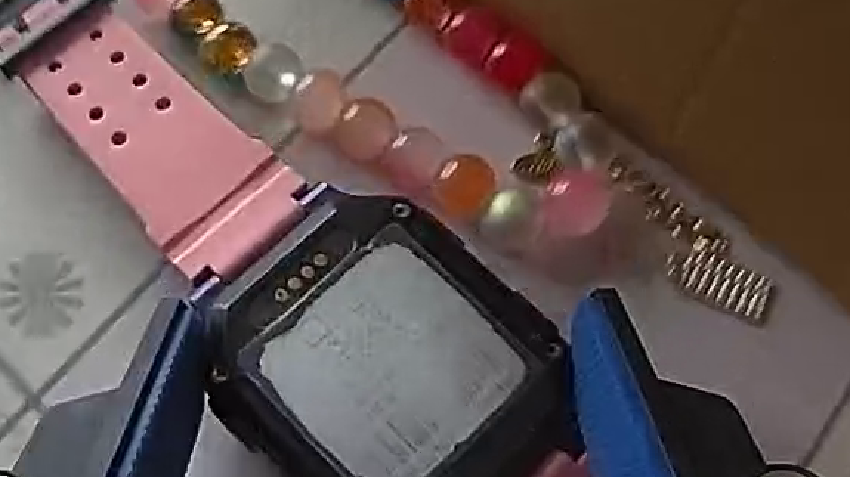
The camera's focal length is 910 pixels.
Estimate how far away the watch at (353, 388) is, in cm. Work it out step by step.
Physical size ≈ 3.7 cm
Opposite edges: (282, 470), (472, 255)
Size in pixels = √((472 - 282)² + (470 - 255)²) = 287 px
Depth = focal length · physical size / size in pixels = 910 · 3.7 / 287 = 11.7 cm
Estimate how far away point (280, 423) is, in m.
0.11
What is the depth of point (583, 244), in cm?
13.3
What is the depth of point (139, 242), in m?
0.13
